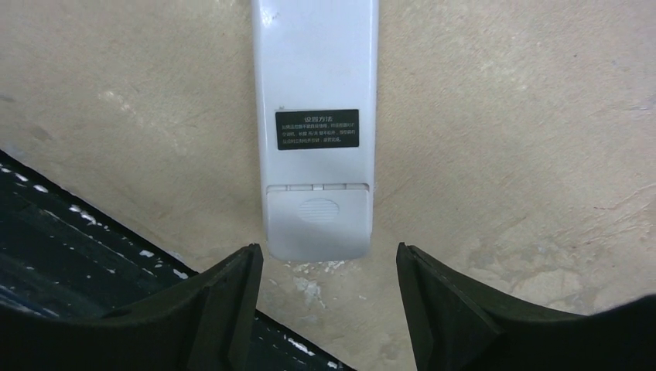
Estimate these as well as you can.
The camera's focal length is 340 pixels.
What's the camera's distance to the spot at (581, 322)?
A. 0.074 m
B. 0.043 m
B.

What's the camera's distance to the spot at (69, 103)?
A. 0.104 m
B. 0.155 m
B.

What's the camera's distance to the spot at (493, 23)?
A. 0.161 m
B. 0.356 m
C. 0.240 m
A.

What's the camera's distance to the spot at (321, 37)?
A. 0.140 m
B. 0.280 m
A.

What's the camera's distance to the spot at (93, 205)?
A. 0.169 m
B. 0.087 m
A.

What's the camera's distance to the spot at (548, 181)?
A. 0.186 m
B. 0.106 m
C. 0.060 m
A.

